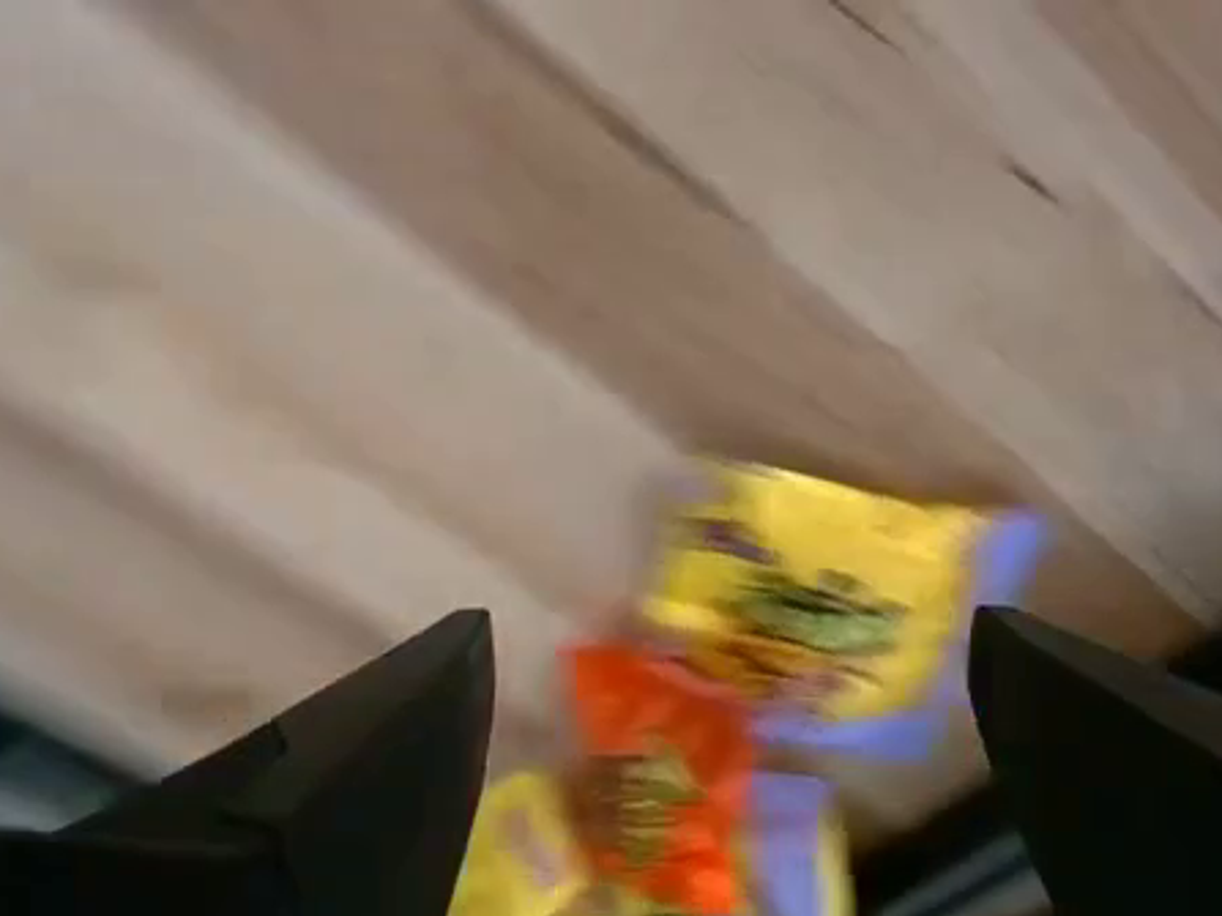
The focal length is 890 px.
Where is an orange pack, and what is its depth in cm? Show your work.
Position in the image: (662, 723)
Edge pixels: (585, 786), (748, 769)
Apparent size = sqrt((748 - 585)**2 + (786 - 769)**2) = 164 px
Real size ~ 4.1 cm
Depth = focal length * real size / apparent size = 890 * 4.1 / 164 = 22.2 cm
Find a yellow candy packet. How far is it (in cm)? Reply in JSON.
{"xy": [810, 597], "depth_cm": 19.1}
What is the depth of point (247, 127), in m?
0.158
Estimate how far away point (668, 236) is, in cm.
16.2
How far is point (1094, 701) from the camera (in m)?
0.080
